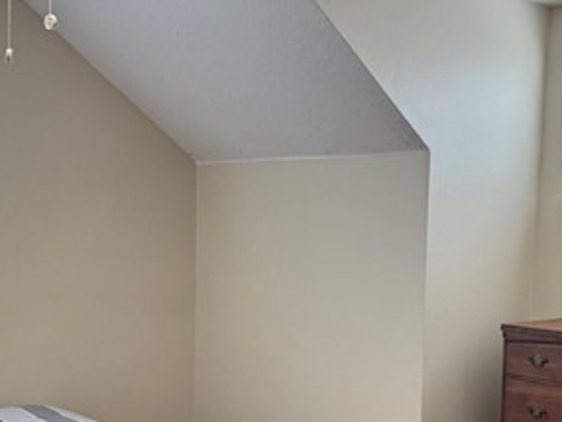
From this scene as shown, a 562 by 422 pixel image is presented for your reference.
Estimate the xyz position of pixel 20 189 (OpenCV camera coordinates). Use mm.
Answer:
(-985, -77, 3452)

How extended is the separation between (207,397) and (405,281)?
4.23 feet

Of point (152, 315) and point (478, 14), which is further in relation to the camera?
point (152, 315)

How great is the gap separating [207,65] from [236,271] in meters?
0.92

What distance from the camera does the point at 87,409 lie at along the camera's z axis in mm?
3642

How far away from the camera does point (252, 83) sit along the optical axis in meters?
3.16

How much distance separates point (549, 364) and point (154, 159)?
1.85 metres

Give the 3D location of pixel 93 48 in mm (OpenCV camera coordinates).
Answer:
(-712, -612, 3518)

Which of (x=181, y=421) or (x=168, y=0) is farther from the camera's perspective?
(x=181, y=421)

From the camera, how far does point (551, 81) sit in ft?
11.0

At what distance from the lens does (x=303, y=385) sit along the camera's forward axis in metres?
3.41

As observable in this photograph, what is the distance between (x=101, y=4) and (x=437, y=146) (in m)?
1.27

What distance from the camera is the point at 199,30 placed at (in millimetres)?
3051

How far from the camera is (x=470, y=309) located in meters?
3.12

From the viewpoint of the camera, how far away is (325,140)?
323 centimetres

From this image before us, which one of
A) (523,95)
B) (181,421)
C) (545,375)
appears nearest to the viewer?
(545,375)

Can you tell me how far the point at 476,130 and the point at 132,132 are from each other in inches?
56.2

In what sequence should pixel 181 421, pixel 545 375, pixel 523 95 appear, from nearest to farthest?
pixel 545 375, pixel 523 95, pixel 181 421

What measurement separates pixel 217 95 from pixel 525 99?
1127 millimetres

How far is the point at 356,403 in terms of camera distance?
126 inches

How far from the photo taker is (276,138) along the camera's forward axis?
11.1ft

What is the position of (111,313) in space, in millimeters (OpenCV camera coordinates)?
(-699, 423, 3685)
